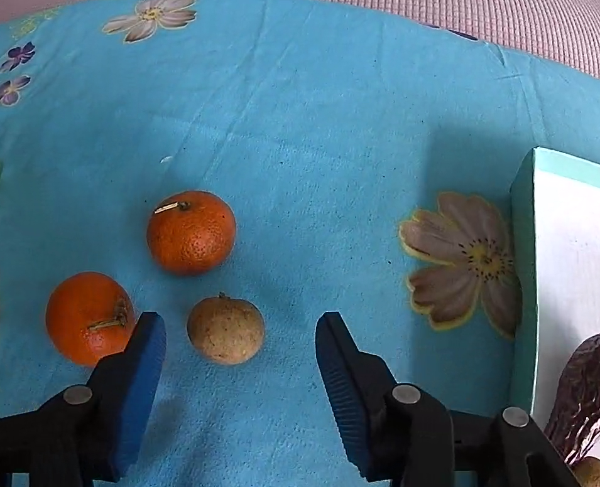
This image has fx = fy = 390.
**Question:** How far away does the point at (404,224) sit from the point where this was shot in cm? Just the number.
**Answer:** 17

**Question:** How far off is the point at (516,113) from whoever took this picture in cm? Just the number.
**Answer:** 21

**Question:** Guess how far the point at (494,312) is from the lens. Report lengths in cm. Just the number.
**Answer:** 15

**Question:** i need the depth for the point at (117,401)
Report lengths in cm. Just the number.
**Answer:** 7

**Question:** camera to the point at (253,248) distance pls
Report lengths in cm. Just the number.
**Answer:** 16

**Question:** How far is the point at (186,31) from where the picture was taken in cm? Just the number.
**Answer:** 26

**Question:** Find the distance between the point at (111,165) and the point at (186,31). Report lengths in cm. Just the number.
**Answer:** 14

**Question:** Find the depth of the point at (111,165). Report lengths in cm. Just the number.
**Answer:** 19

